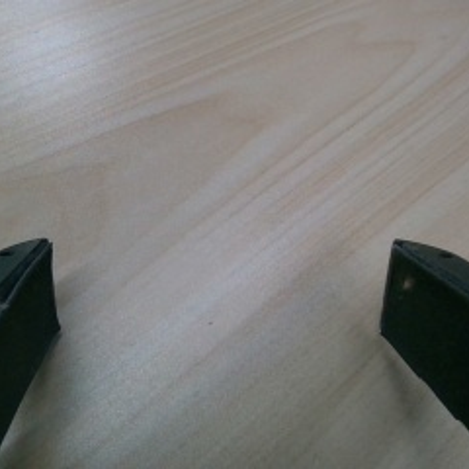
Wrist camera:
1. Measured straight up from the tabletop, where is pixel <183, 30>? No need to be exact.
0 mm
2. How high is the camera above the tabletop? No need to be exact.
102 mm
